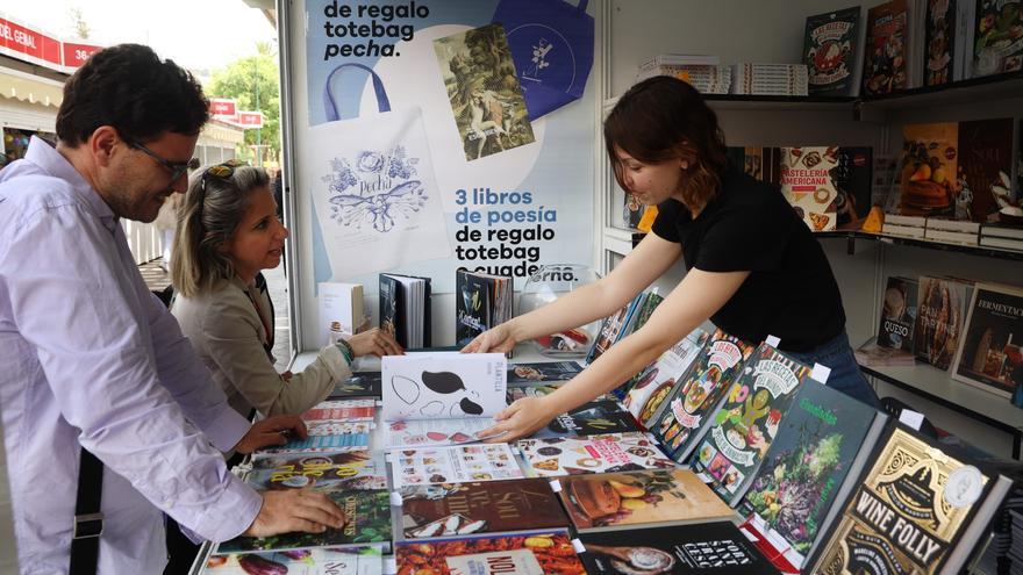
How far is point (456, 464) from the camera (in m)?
1.656
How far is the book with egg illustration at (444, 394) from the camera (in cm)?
198.8
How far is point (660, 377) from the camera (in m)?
1.981
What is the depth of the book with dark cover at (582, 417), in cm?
194.6
